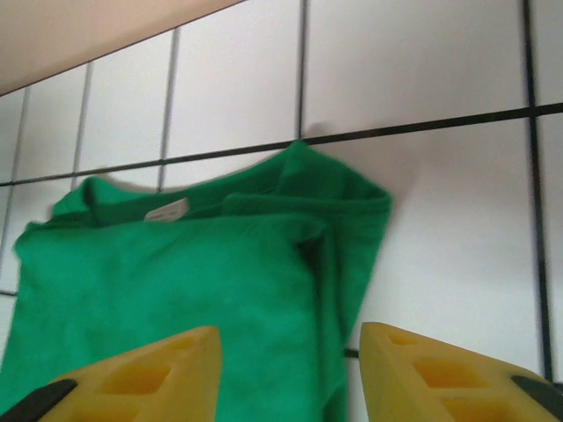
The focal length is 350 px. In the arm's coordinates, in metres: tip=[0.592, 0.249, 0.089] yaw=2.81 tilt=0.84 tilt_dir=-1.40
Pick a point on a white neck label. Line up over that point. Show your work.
White neck label: at (165, 212)
Where the gripper would land: (363, 326)
Gap right in the picture: about -0.117 m
Gap up in the picture: about 0.067 m
Picture right, in the arm's axes = (cos(yaw), sin(yaw)) = (cos(2.81), sin(2.81)) = (-0.946, 0.326)
Picture up, in the arm's axes = (-sin(yaw), cos(yaw)) = (-0.326, -0.946)
Move = gap right * picture right + gap up * picture up = -0.117 * (-0.946, 0.326) + 0.067 * (-0.326, -0.946) = (0.089, -0.102) m
Goal = tip + move = (0.592, 0.249) + (0.089, -0.102) = (0.681, 0.147) m
Length of the move = sqrt(0.089^2 + (-0.102)^2) = 0.135 m
Lined up to begin with (within 0.02 m)? 0.135 >= 0.02, so no
